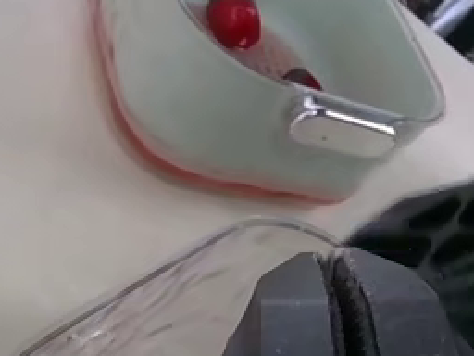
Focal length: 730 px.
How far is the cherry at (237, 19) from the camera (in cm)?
37.9
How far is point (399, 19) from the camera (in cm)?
38.1
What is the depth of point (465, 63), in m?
0.606
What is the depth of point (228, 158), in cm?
30.4
